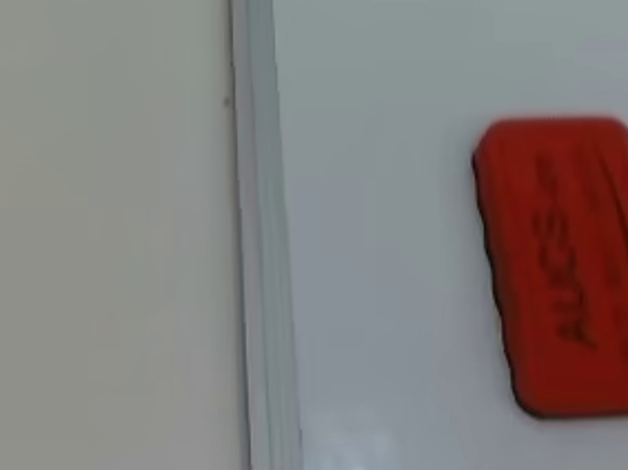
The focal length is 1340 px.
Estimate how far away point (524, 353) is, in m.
0.475
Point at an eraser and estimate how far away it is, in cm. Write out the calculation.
Location: (593, 331)
Edges: (552, 118), (608, 412)
Span in the image = sqrt((608 - 552)^2 + (412 - 118)^2) = 299 px
Physical span ≈ 11.3 cm
Distance = focal length * physical span / span in the image = 1340 * 11.3 / 299 = 50.6 cm
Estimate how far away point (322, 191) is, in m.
0.515
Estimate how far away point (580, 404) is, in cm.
46.7
